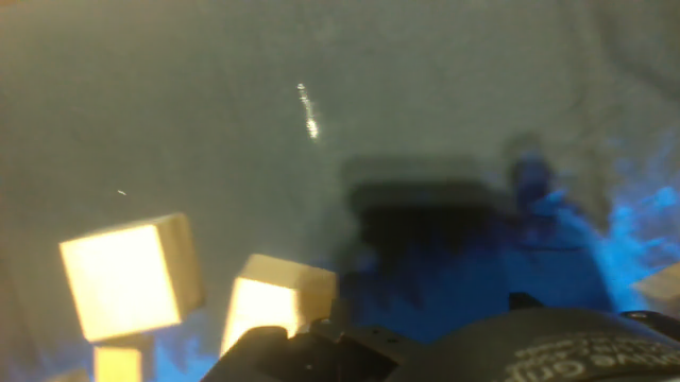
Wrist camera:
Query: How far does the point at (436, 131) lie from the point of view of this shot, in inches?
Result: Roughly 13.6 inches.
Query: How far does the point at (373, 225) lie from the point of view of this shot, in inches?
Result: Roughly 13.7 inches.
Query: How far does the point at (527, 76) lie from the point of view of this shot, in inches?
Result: Roughly 13.6 inches.
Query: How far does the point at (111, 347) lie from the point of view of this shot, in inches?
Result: Roughly 12.7 inches.
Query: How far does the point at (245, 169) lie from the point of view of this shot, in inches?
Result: Roughly 13.5 inches.
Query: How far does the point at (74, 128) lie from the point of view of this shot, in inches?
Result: Roughly 13.3 inches.
